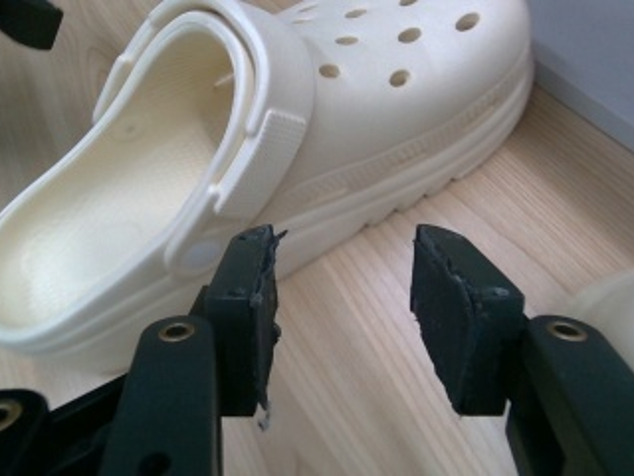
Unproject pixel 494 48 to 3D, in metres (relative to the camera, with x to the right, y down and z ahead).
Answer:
(0.066, -0.070, 0.160)

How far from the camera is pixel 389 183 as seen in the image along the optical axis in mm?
181

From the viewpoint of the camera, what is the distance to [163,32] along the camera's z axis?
0.514ft

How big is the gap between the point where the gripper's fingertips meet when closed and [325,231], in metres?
0.075

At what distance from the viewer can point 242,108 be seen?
0.124 meters

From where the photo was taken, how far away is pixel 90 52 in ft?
0.988

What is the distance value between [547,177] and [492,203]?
0.028m

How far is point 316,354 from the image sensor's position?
0.183 meters

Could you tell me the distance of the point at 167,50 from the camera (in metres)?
0.160

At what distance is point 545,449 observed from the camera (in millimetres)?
67

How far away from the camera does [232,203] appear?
0.442 ft

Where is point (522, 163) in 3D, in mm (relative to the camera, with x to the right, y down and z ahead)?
(96, -35, 202)

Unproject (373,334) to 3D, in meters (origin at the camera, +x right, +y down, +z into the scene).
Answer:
(0.024, 0.041, 0.182)

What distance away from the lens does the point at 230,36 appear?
132 millimetres

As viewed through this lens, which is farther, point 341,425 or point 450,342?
point 341,425

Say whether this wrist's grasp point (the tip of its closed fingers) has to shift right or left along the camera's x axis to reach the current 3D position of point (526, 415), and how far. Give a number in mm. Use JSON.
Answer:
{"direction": "right", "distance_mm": 28}

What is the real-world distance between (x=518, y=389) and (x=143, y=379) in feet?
0.200

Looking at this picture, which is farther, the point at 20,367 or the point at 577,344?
the point at 20,367

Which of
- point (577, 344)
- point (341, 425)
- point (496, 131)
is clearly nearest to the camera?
point (577, 344)

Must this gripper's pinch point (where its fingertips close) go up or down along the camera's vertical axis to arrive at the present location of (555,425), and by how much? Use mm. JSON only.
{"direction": "down", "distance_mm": 19}

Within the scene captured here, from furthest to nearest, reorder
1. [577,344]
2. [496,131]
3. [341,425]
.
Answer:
[496,131], [341,425], [577,344]

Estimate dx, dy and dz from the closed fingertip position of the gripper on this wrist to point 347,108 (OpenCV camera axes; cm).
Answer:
(0.3, -5.0, 3.2)

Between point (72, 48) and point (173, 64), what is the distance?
0.651ft

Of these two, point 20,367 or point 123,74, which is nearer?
point 123,74

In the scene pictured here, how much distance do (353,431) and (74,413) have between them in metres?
0.128

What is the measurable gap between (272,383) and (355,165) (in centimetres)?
9.7

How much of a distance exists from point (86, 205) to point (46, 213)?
0.017 metres
